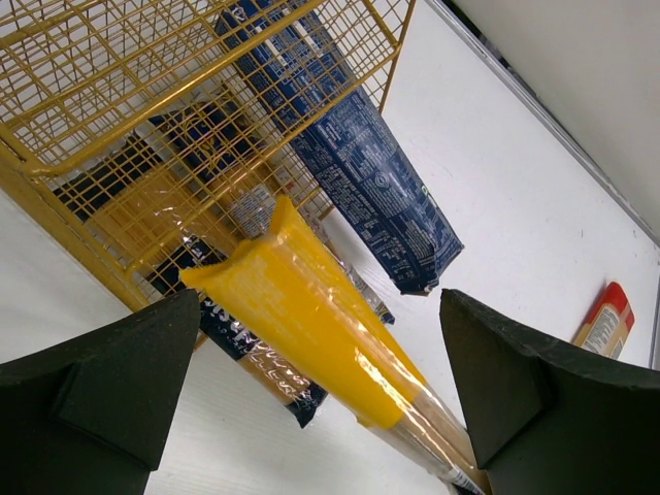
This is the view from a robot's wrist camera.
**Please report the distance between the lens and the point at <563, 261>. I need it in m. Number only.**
0.633

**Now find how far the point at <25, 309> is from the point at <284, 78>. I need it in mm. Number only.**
255

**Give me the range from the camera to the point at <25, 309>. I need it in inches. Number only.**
11.6

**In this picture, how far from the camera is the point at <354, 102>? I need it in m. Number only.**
0.311

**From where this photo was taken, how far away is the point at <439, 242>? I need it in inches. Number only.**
13.5

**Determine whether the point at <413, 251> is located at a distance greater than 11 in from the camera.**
yes

